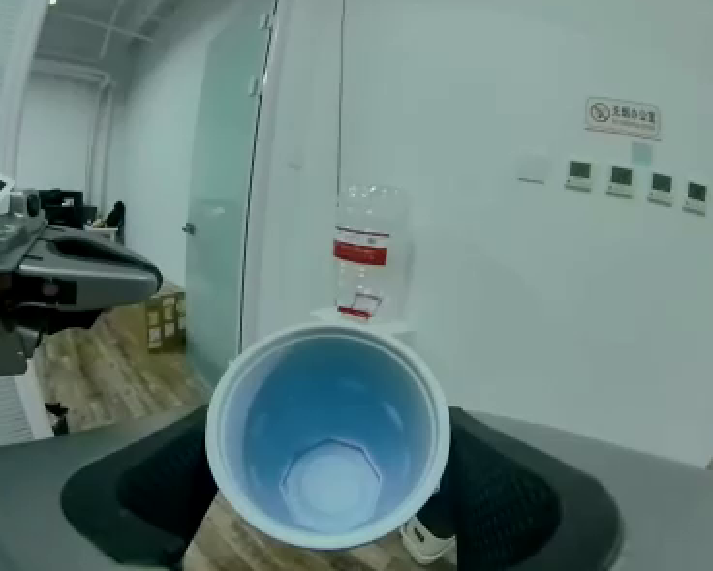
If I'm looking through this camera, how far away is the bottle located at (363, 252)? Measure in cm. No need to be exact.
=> 88
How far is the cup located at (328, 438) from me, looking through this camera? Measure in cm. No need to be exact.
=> 10
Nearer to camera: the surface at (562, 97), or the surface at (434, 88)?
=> surface at (562, 97)
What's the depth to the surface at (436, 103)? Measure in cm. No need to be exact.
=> 96
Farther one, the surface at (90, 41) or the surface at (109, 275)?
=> surface at (90, 41)
